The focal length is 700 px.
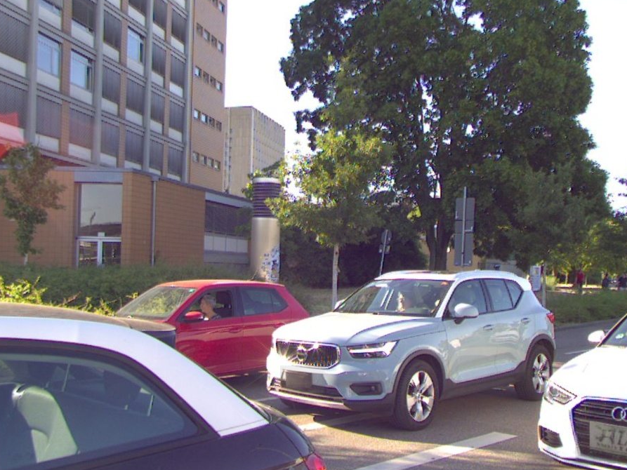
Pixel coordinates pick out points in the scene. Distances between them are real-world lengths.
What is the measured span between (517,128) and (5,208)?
24.9 m

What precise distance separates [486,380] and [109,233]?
24.8 metres

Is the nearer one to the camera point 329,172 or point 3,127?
point 329,172

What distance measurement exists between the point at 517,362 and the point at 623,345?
2.74m

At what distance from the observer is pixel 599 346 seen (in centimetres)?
594

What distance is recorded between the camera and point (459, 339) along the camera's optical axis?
7.69 m

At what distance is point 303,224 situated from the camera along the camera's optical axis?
1534cm

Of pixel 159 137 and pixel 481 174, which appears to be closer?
pixel 481 174

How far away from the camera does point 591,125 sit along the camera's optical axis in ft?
115

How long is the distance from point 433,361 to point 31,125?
36.8 m

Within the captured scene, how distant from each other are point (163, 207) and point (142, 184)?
1.78 meters

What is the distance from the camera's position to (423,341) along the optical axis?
715 centimetres

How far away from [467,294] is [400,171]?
2665 centimetres

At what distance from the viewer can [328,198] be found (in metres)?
15.7

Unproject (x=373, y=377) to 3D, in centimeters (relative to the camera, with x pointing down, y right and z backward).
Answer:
(135, 58, -679)

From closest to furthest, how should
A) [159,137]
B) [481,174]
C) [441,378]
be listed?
[441,378], [481,174], [159,137]

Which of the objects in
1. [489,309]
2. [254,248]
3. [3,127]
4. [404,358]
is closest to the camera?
[404,358]

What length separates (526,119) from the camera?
33338 millimetres

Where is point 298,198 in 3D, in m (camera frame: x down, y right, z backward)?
(-0.80, -0.37, -16.28)

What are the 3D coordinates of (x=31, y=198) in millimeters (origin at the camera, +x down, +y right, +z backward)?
(-1085, -8600, -20785)

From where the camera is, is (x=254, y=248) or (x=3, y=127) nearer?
(x=254, y=248)

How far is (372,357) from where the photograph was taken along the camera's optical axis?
687 centimetres

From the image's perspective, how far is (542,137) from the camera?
32.7 m
